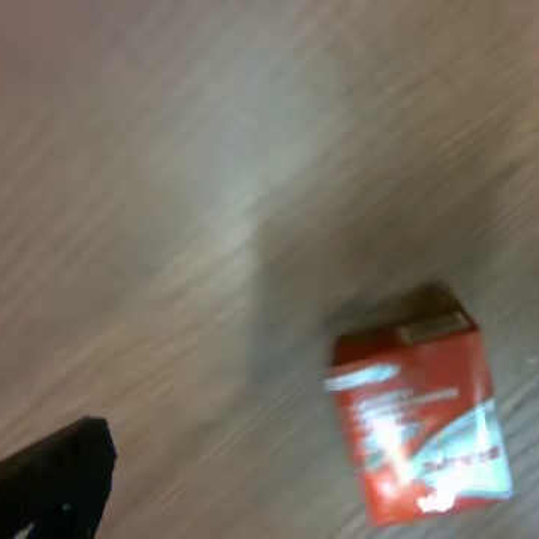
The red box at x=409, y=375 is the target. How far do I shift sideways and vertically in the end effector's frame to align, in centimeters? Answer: You'd move 3.1 centimeters right and 5.9 centimeters down.
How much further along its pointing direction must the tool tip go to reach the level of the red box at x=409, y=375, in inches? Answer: Roughly 4.0 inches ahead of the tips.
